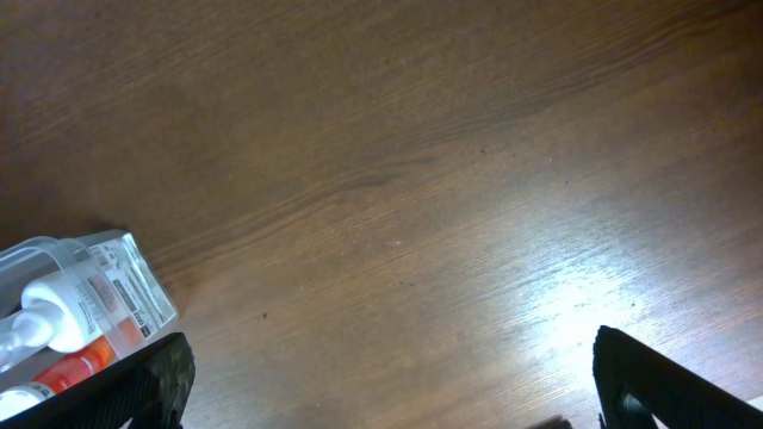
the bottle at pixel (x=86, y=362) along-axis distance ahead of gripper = 154 mm
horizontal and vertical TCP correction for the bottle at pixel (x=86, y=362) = left 233 mm and down 164 mm
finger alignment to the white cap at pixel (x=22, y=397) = left 239 mm and down 148 mm
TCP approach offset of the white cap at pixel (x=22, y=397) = 109 mm
